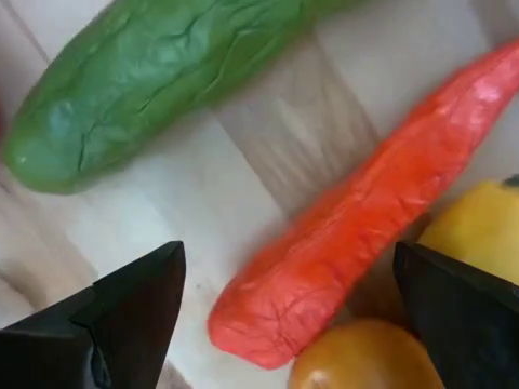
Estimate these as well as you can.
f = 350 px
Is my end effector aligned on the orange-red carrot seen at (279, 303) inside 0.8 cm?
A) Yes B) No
B)

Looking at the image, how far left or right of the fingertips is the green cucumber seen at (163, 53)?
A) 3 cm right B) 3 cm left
B)

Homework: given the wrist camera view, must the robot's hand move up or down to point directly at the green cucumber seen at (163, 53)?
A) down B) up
B)

